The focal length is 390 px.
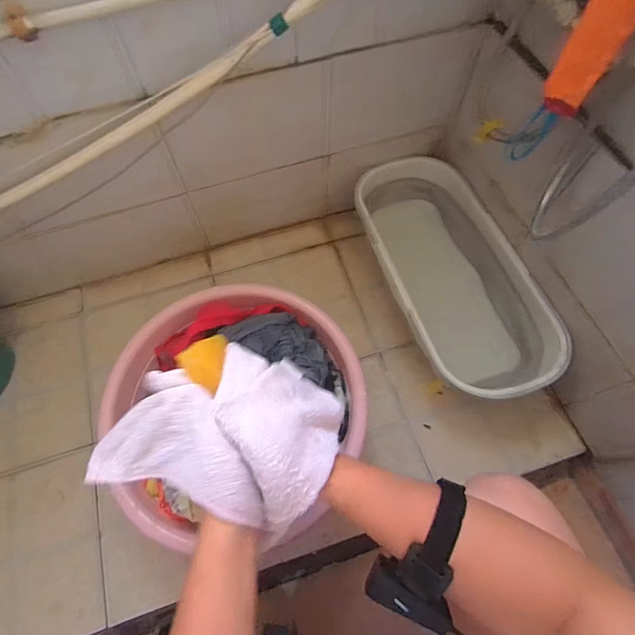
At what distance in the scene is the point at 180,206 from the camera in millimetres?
805

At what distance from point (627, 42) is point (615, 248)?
10.39 inches

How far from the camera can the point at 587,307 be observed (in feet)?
2.13

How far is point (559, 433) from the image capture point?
77.4 centimetres

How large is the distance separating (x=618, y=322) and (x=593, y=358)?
0.09 meters

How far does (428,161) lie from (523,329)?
39.6 centimetres

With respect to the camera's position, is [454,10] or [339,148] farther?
[339,148]

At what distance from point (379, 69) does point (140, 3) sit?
0.39 metres

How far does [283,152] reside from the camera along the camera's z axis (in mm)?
779

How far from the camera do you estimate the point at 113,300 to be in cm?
86.2

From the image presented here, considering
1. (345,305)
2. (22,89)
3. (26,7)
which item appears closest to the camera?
(26,7)

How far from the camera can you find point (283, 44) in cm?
58.8

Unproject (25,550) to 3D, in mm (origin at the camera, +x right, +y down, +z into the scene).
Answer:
(-509, 405, 671)

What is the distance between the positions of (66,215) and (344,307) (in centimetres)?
58.3

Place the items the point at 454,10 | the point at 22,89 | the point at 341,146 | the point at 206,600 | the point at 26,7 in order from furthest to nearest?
the point at 341,146
the point at 454,10
the point at 22,89
the point at 26,7
the point at 206,600

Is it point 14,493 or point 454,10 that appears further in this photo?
point 14,493

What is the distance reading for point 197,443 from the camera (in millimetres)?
329

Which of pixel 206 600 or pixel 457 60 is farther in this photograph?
pixel 457 60

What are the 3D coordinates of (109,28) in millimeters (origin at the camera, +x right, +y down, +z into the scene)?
(-273, -380, 491)

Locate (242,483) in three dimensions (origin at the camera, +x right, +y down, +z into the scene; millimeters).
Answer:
(-63, 137, 324)

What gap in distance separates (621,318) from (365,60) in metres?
0.58

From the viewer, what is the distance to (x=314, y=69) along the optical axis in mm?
634

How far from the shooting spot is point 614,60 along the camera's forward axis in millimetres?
444
